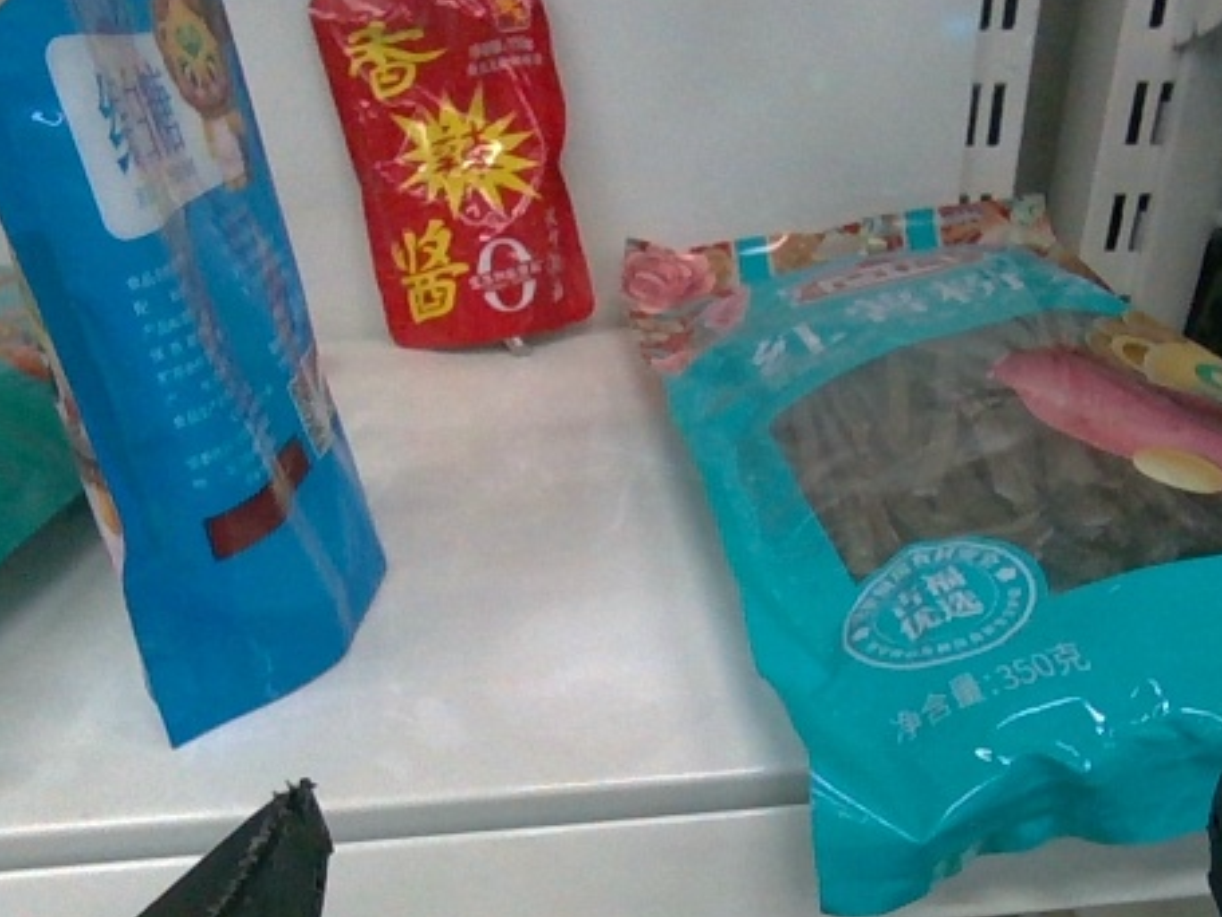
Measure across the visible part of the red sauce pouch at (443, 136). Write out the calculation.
True span ≈ 9.2 cm
Edge pixels: (353, 160), (563, 106)
Span in pixels = √((563 - 353)² + (160 - 106)²) = 217 px
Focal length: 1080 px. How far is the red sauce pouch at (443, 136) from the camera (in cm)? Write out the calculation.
Depth = focal length · true span / span in pixels = 1080 · 9.2 / 217 = 45.8 cm
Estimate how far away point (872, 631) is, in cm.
23.4
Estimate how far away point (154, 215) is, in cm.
20.5
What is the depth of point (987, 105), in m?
0.496
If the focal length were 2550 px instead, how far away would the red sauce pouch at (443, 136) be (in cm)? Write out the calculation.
Depth = focal length · true span / span in pixels = 2550 · 9.2 / 217 = 108.1 cm
